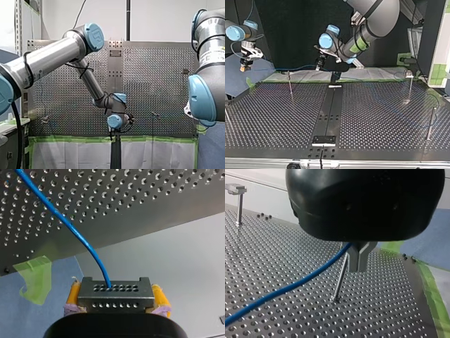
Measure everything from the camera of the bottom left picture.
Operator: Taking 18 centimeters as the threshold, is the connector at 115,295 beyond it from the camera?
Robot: no
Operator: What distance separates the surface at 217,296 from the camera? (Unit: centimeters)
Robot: 71.1 centimeters
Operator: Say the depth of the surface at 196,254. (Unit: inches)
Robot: 26.8 inches
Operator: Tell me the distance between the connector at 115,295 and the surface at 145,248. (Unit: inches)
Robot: 23.0 inches
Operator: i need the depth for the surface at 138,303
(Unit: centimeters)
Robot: 11.2 centimeters
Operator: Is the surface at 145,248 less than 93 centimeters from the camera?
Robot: yes
